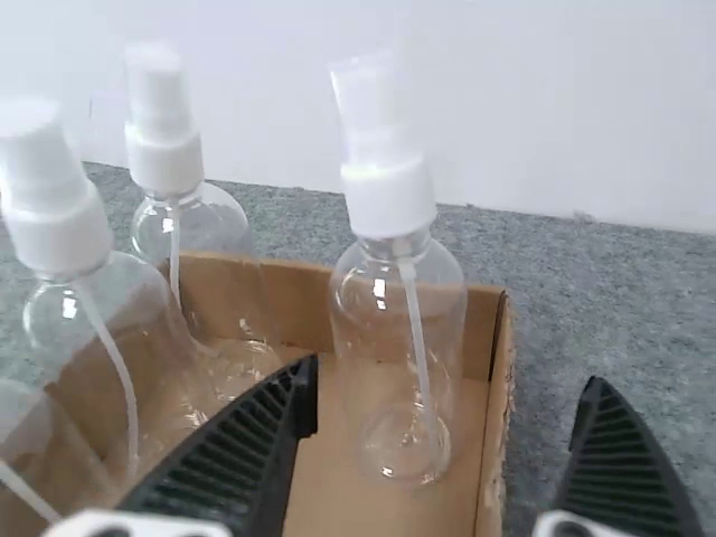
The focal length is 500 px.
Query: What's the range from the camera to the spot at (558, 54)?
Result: 34.9 cm
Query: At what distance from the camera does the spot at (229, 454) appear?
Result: 9.2 cm
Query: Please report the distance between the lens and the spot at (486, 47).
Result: 35.9 cm
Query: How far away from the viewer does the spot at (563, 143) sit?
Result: 38.2 cm
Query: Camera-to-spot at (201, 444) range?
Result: 9.2 cm
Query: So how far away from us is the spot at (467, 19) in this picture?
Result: 35.3 cm
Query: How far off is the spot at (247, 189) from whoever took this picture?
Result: 48.9 cm
